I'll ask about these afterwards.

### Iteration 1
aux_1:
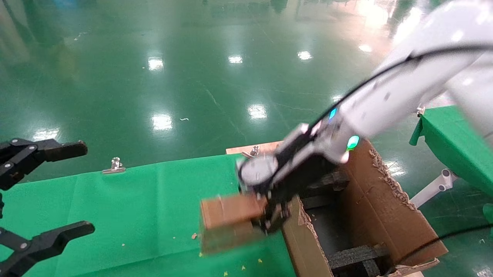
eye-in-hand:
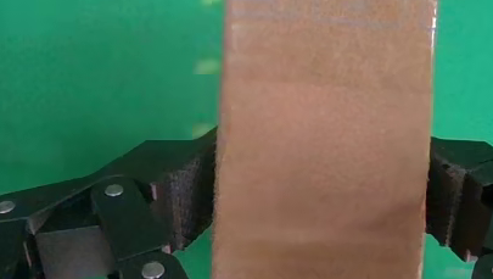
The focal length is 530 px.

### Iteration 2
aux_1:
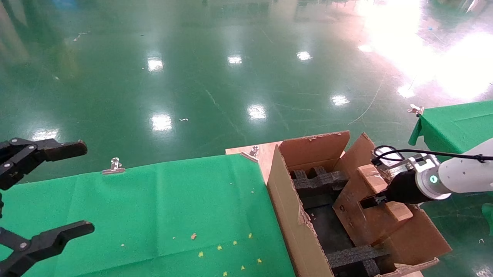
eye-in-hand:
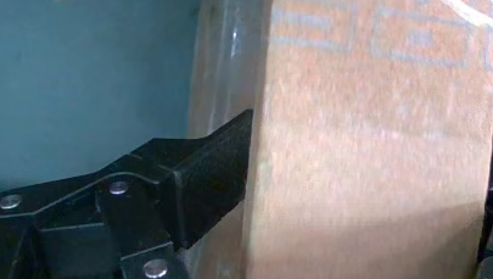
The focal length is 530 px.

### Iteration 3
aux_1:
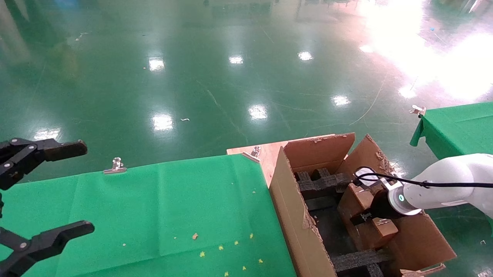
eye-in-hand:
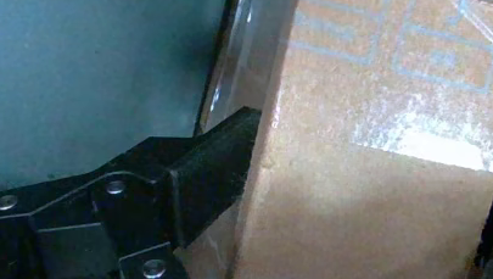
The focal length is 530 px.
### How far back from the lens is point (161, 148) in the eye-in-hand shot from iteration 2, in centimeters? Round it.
13 cm

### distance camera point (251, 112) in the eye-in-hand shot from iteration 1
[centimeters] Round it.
12 cm

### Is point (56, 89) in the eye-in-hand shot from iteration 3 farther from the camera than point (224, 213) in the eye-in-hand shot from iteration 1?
yes

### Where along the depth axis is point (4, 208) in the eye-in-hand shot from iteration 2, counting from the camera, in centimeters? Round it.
11 cm

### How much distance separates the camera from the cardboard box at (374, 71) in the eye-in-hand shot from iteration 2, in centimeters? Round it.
11 cm

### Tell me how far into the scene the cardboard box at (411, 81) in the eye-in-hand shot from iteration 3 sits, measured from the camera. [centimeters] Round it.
11 cm

